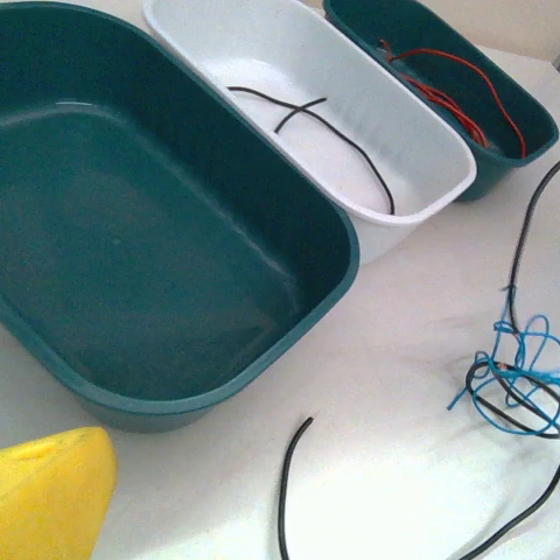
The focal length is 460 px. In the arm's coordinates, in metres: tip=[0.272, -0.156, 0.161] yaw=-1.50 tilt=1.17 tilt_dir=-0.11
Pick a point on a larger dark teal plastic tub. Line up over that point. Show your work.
Larger dark teal plastic tub: at (152, 250)
Where the gripper would land: (211, 554)
Gap right in the picture ≈ -0.061 m
Gap up in the picture ≈ 0.151 m
Picture right, in the arm's axes = (cos(yaw), sin(yaw)) = (cos(-1.50), sin(-1.50)) = (0.071, -0.997)
Picture up, in the arm's axes = (-sin(yaw), cos(yaw)) = (0.997, 0.071)
Move = gap right * picture right + gap up * picture up = -0.061 * (0.071, -0.997) + 0.151 * (0.997, 0.071) = (0.146, 0.072) m
New position = tip + move = (0.272, -0.156) + (0.146, 0.072) = (0.418, -0.084) m
Length of the move = sqrt(0.146^2 + 0.072^2) = 0.163 m
Lined up before the move (within 0.02 m)? 0.163 >= 0.02, so no
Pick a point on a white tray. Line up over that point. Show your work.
White tray: at (273, 47)
Where the gripper would land: (211, 554)
Gap right in the picture ≈ -0.018 m (as if seen from straight overhead; perspective puts the point's pixel right of the landing spot)
Gap up in the picture ≈ 0.386 m
Picture right, in the arm's axes = (cos(yaw), sin(yaw)) = (cos(-1.50), sin(-1.50)) = (0.071, -0.997)
Picture up, in the arm's axes = (-sin(yaw), cos(yaw)) = (0.997, 0.071)
Move = gap right * picture right + gap up * picture up = -0.018 * (0.071, -0.997) + 0.386 * (0.997, 0.071) = (0.384, 0.045) m
New position = tip + move = (0.272, -0.156) + (0.384, 0.045) = (0.656, -0.111) m
Length of the move = sqrt(0.384^2 + 0.045^2) = 0.387 m
Lined up before the move (within 0.02 m)? 0.387 >= 0.02, so no
